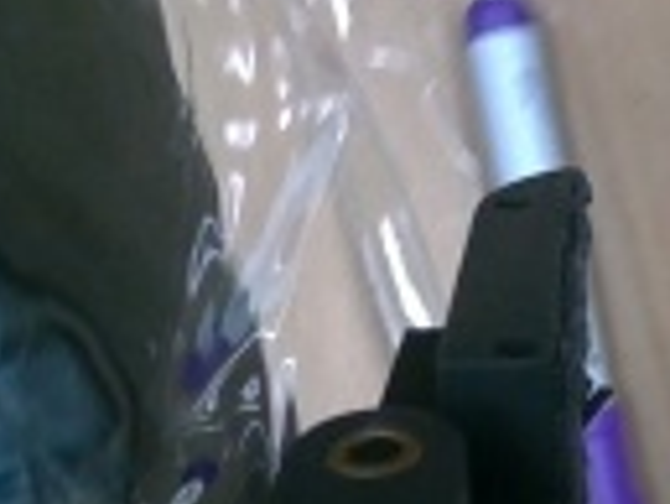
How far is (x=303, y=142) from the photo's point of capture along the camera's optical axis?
255 mm

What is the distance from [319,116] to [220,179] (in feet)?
0.085

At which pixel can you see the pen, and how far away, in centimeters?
(516, 90), 23.1 centimeters

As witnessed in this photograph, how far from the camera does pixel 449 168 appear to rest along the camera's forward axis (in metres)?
0.248

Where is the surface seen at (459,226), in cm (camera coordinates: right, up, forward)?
(2.7, 0.6, 24.8)

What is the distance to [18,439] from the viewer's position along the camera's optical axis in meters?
0.311

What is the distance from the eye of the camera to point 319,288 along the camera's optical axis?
256mm

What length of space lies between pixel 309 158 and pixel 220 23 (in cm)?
3.6

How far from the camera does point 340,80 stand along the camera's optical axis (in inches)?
9.95

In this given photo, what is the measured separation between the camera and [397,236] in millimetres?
251

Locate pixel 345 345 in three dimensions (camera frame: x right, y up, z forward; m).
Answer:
(0.003, -0.020, 0.256)

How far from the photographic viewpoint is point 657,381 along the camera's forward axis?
23.8 centimetres

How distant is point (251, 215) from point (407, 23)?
5.4cm

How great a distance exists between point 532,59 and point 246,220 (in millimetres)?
73

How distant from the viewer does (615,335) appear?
0.239 metres
